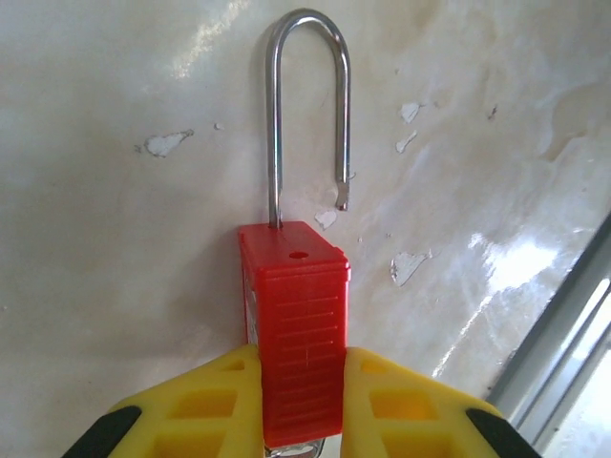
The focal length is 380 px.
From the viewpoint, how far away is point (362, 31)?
0.373 ft

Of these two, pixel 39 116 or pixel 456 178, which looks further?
pixel 456 178

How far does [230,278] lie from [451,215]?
92mm

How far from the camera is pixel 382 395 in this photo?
0.072 meters

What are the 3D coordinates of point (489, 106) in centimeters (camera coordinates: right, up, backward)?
(7.5, 4.9, -14.6)

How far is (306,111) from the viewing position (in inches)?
4.39

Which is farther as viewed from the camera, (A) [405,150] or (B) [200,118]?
(A) [405,150]

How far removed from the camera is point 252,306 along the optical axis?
0.290ft

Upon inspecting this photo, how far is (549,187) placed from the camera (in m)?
0.177

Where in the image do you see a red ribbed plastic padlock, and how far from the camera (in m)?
[298, 335], 0.081 m

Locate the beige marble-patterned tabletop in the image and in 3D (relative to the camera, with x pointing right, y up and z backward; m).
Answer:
(105, 286), at (-0.050, -0.014, -0.097)

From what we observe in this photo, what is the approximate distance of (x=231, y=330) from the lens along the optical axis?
0.116 metres

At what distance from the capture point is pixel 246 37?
9.9 centimetres

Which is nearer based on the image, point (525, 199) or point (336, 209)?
point (336, 209)

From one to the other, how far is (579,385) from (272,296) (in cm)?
26.2

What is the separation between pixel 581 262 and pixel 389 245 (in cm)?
14.4

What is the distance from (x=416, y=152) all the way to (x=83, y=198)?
0.348 feet

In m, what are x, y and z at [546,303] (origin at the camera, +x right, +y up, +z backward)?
(0.134, -0.039, -0.201)

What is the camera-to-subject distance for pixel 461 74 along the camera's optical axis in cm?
13.6
